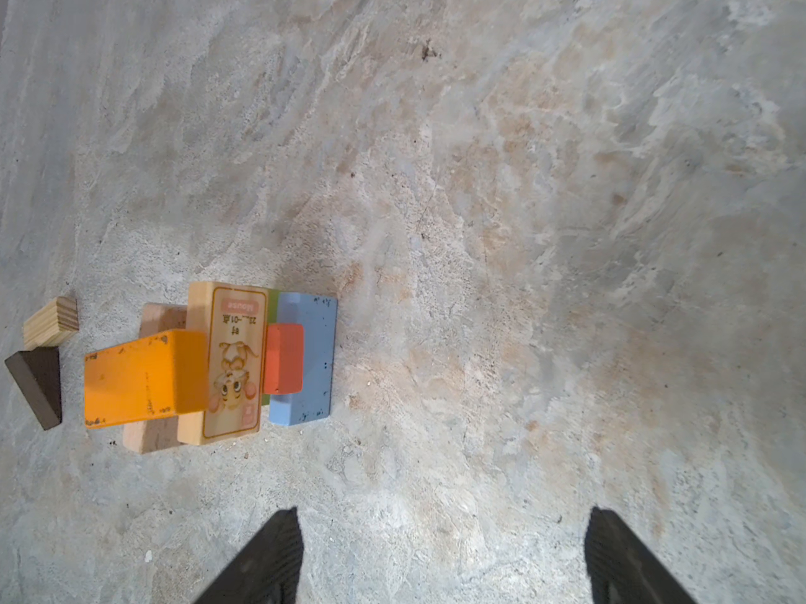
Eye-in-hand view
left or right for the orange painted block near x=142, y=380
Left.
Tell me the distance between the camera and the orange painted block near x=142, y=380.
0.154 meters.
